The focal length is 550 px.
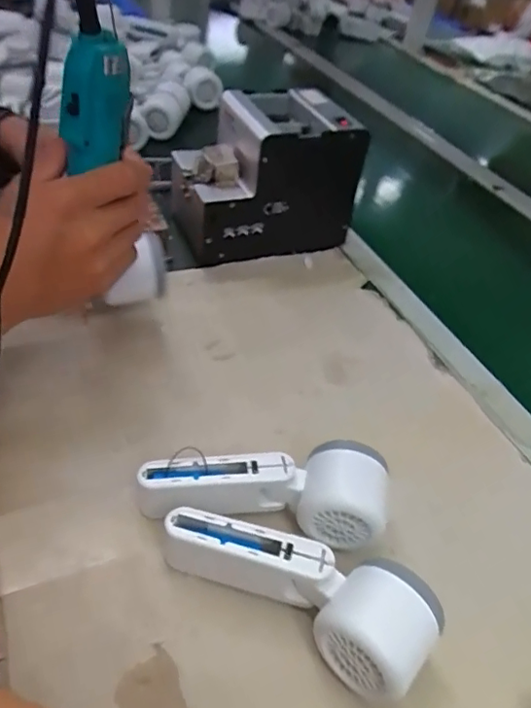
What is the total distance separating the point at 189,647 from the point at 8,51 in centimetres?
82.7

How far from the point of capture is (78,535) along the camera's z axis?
361 mm

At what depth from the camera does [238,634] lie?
332 millimetres

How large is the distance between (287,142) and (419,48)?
964 millimetres

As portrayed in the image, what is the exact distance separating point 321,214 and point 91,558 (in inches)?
16.70

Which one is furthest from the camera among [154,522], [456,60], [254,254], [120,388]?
[456,60]

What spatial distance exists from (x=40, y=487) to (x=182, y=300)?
0.233 m

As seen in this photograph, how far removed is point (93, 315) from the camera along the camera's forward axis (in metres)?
0.523

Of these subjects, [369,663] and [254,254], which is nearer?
[369,663]

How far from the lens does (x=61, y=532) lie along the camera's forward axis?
0.362 meters

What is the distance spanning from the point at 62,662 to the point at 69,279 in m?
0.234

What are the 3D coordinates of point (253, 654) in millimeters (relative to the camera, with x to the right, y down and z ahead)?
(-7, 178, 324)

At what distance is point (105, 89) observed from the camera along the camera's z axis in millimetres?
347

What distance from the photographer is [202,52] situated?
3.197 ft

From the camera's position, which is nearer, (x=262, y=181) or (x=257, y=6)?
(x=262, y=181)

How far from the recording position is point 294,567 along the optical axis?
0.324 m

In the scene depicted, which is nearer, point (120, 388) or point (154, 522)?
point (154, 522)

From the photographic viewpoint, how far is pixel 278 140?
0.523 metres

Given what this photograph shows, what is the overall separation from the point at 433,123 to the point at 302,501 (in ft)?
5.216

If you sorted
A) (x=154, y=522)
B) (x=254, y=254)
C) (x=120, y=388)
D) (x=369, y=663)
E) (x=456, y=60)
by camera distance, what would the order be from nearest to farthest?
(x=369, y=663)
(x=154, y=522)
(x=120, y=388)
(x=254, y=254)
(x=456, y=60)

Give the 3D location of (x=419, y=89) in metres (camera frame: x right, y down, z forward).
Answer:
(0.435, -0.746, 1.549)

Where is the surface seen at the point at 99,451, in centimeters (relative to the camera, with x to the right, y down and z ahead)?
(-12.3, 7.3, 40.8)

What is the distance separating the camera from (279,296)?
58.0 cm
